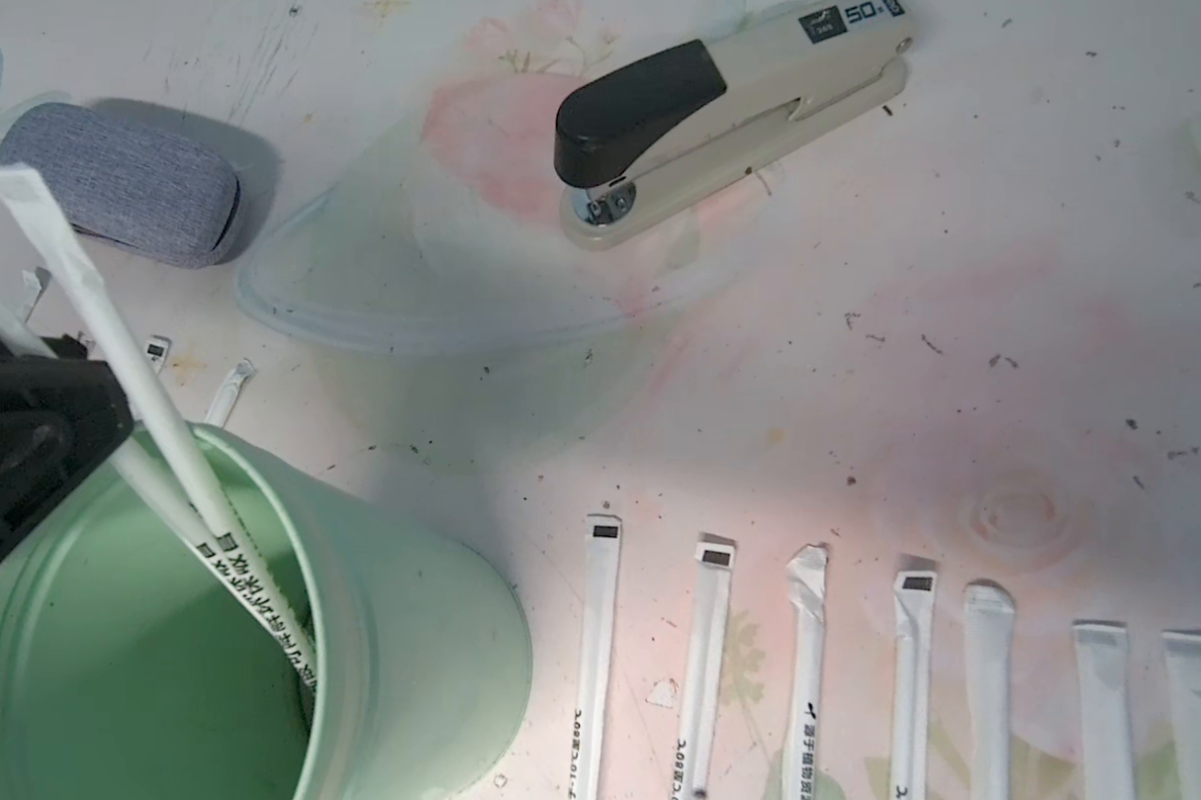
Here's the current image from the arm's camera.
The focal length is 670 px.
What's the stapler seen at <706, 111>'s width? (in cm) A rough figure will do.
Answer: approx. 6 centimeters
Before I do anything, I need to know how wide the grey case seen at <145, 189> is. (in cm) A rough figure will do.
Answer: approx. 6 centimeters
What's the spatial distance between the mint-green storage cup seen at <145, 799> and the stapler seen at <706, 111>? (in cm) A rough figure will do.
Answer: approx. 29 centimeters
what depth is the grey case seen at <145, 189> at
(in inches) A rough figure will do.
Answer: approx. 14 inches
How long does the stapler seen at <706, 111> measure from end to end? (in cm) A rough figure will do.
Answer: approx. 15 centimeters
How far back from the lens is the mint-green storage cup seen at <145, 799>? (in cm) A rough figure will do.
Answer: approx. 19 centimeters
